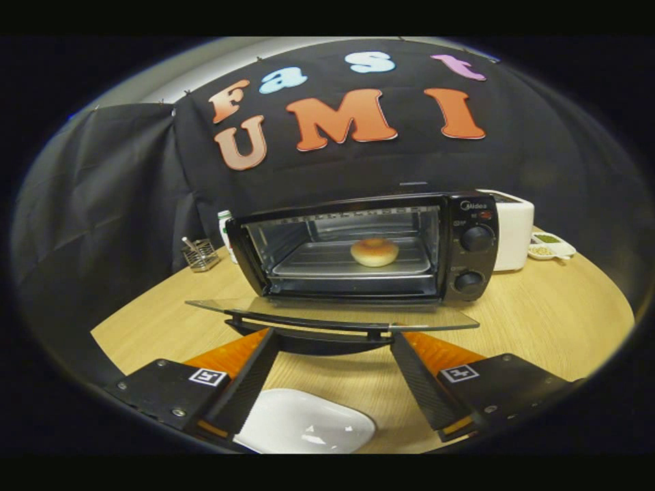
From where the picture was taken, the spot at column 413, row 298 is about 11.1 inches away.
The spot at column 299, row 179 lies at roughly 32.9 inches from the camera.
Looking through the camera, the toaster oven located at column 368, row 249 is about 13.1 inches away.
Seen from the camera, the spot at column 361, row 257 lies at a depth of 13.0 inches.
